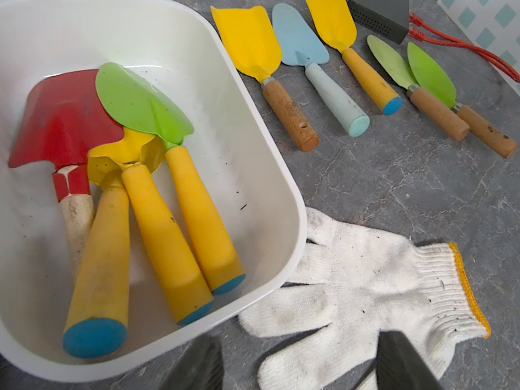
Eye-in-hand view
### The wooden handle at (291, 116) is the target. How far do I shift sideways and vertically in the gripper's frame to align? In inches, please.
0.1 inches to the left and 0.9 inches down

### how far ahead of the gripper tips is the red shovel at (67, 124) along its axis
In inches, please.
6.1 inches

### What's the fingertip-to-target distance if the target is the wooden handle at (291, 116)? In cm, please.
24.3 centimetres

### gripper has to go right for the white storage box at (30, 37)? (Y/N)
N

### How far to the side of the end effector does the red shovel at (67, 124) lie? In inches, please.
6.1 inches to the left

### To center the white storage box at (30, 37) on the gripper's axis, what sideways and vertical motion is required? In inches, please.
7.5 inches to the left and 2.0 inches up

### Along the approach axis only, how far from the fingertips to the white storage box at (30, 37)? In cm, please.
19.5 centimetres

